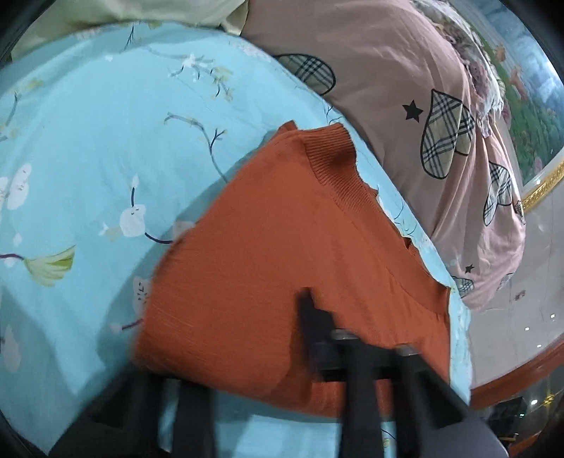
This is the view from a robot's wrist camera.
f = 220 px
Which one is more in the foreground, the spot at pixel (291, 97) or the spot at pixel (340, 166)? the spot at pixel (340, 166)
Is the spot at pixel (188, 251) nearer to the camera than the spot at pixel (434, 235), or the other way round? the spot at pixel (188, 251)
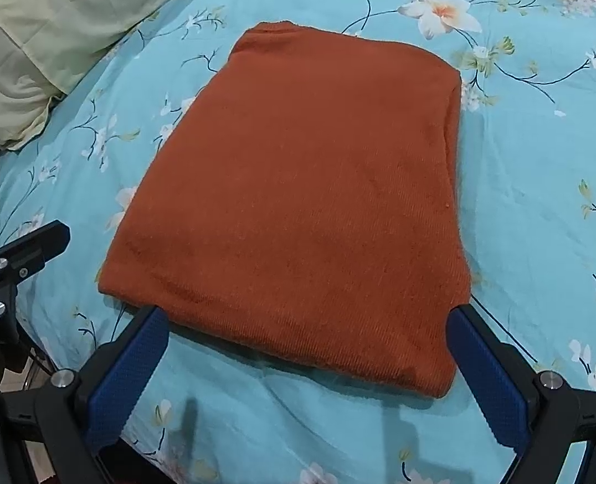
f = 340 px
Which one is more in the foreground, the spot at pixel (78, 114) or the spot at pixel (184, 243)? the spot at pixel (184, 243)
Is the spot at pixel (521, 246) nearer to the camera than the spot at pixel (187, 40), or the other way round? the spot at pixel (521, 246)
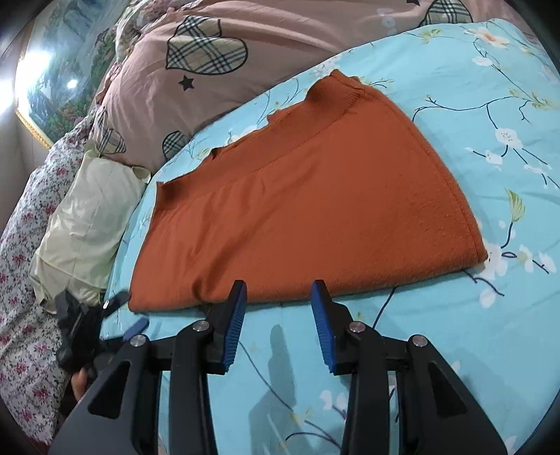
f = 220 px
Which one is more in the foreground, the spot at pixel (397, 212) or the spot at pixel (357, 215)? the spot at pixel (397, 212)
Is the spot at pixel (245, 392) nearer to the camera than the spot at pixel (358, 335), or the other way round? the spot at pixel (358, 335)
